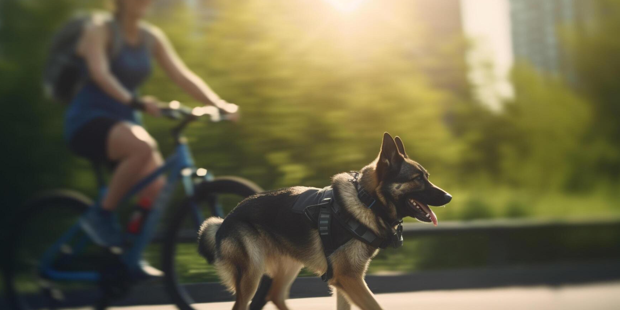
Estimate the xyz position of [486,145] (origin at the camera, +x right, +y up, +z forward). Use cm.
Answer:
(195, 11, 783)

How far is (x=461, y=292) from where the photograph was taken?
635cm

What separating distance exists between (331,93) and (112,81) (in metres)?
2.64

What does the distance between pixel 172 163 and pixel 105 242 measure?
2.02ft

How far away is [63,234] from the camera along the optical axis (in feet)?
15.0

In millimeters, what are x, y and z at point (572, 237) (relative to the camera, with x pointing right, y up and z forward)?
(3355, -1049, 9050)

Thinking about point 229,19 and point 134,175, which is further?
point 229,19

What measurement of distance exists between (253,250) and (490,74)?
572 centimetres

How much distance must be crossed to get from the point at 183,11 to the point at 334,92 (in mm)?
2534

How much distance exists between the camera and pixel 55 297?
446 centimetres

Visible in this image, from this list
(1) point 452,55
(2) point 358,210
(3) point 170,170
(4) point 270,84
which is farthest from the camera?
(1) point 452,55

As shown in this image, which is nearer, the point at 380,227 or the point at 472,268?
the point at 380,227

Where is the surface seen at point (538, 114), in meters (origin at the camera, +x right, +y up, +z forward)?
(3.01, 0.53, 9.32)

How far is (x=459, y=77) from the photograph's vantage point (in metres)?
8.53

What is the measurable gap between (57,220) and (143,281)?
35.7 inches

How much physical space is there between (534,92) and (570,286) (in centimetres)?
342

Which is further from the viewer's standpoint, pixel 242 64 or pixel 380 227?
pixel 242 64

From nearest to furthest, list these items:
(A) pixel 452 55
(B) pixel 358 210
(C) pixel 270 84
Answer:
(B) pixel 358 210 < (C) pixel 270 84 < (A) pixel 452 55

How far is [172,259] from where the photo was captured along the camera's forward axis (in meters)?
4.01

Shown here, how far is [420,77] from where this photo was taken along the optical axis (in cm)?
702

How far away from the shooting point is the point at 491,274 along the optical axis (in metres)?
6.93

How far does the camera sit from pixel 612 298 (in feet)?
21.1

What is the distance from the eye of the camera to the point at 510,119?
8.43m
